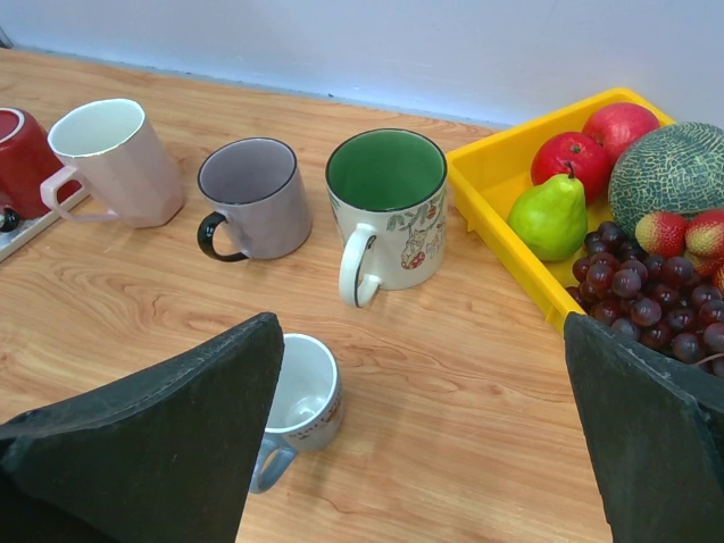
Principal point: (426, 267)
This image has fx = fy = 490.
Please report the offset of the pale pink mug from the fingertips as a signed x, y, z triple in mm along the camera axes x right, y down, z forward.
[-262, -115, 301]
What are the coordinates, in mm, of the netted melon in a camera-centered frame with axes x right, y down, z forward?
[209, -78, 393]
Starting at the gripper's fingertips, how far do you go along each camera axis (x right, y down, z forward) to get to the green pear? Answer in mm as x, y, z.
[112, -63, 281]
